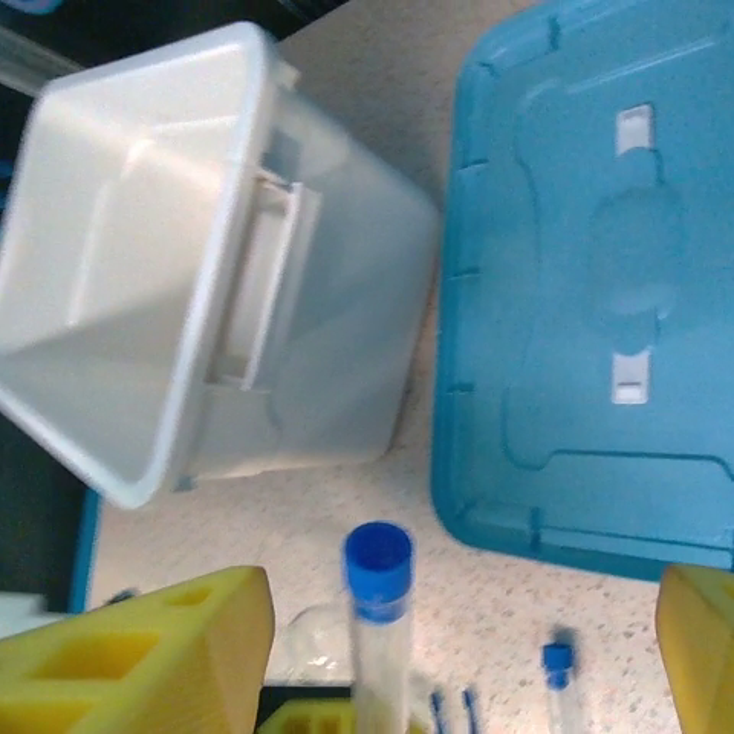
Of the blue lid at (376, 546) and the white bin at (213, 274), the narrower object in reality is the blue lid.
Taking the white bin at (213, 274) as reference, the blue lid at (376, 546) appears on the right side in the photo.
the depth move for the blue lid at (376, 546) to reach the white bin at (213, 274), relative to the camera, is farther
In this shot, the vertical image direction of the white bin at (213, 274) with respect to the blue lid at (376, 546) is up.
